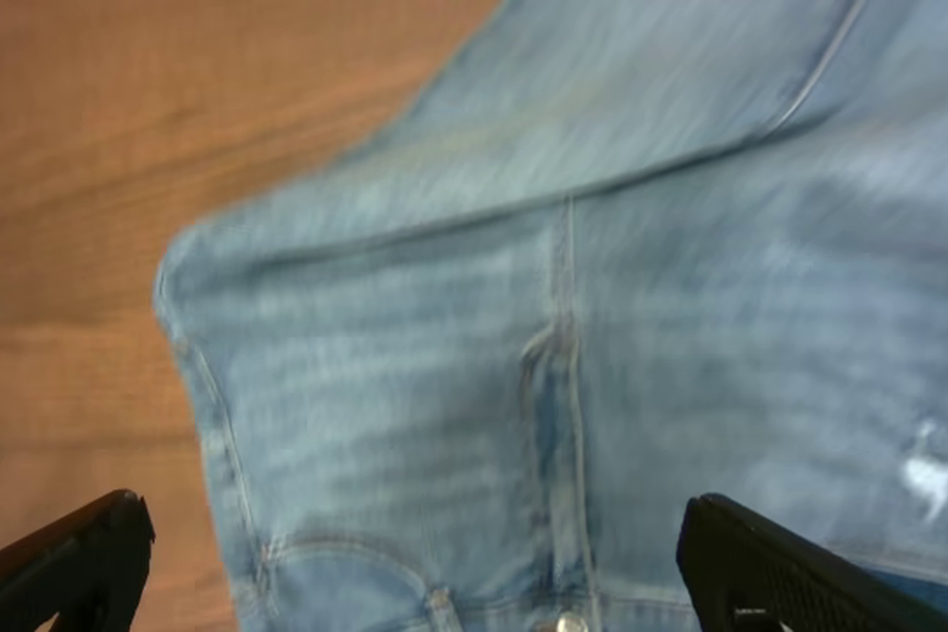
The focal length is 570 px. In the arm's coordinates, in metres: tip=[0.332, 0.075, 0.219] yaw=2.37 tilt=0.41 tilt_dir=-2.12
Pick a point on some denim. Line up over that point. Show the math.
Denim: at (604, 304)
Spot straight below the gripper: (455, 365)
Offset right in the image ≈ 0.082 m
Offset up in the image ≈ 0.035 m
Image right, in the arm's axes = (cos(yaw), sin(yaw)) = (cos(2.37), sin(2.37)) = (-0.717, 0.697)
Image up, in the arm's axes = (-sin(yaw), cos(yaw)) = (-0.697, -0.717)
Move = offset right * image right + offset up * image up = 0.082 * (-0.717, 0.697) + 0.035 * (-0.697, -0.717) = (-0.083, 0.032) m
Target = tip + move = (0.332, 0.075) + (-0.083, 0.032) = (0.249, 0.107) m
Distance to move = sqrt((-0.083)^2 + 0.032^2) = 0.089 m
Already lined up (within 0.02 m)? 0.089 >= 0.02, so no
